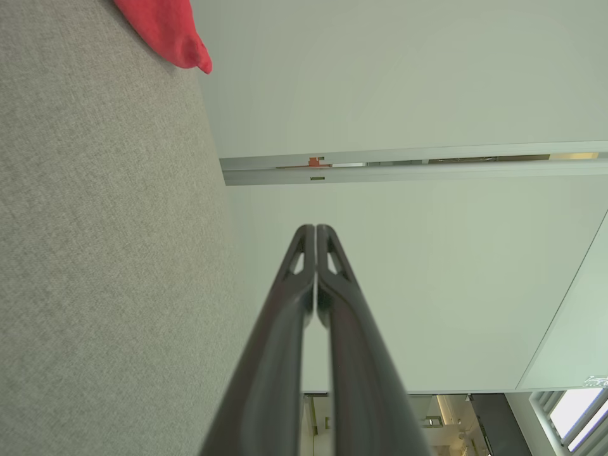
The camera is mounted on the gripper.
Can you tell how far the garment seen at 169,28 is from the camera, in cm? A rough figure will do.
22
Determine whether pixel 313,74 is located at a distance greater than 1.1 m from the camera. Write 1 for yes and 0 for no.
0
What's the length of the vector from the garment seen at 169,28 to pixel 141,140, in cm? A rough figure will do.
8
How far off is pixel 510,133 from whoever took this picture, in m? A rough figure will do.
0.66
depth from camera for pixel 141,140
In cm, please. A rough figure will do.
23
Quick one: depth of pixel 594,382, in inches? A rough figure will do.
43
